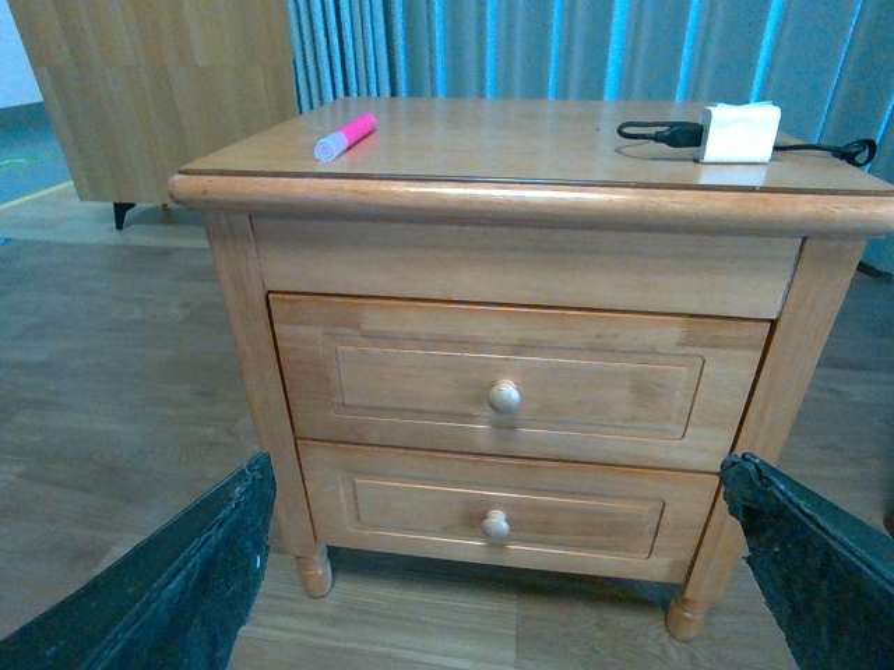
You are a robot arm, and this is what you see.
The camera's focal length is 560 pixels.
Would a 20cm advance of the TCP along its approach vector fall short of the drawer at pixel 405,377? Answer: yes
In this wrist-cam shot, is the drawer at pixel 405,377 on the left or the right side of the fingers? Answer: Left, I think.
